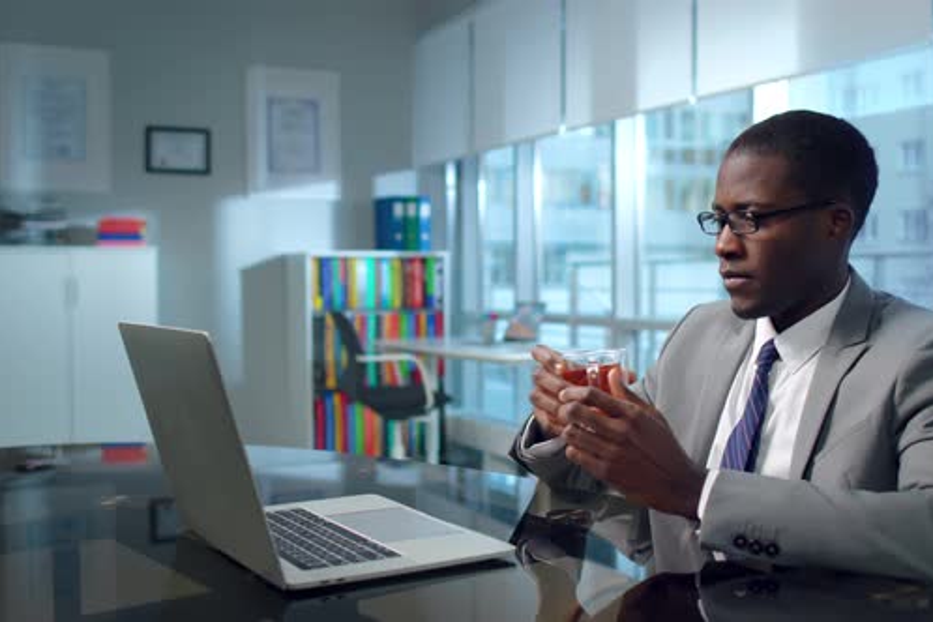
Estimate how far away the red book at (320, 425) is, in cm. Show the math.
Opposite edges: (320, 395), (320, 449)
Physical span ≈ 30.6 cm
Span in pixels = 449 − 395 = 54 px
Focal length ≈ 1040 px
Distance = focal length × physical span / span in pixels = 1040 × 30.6 / 54 = 589.3 cm
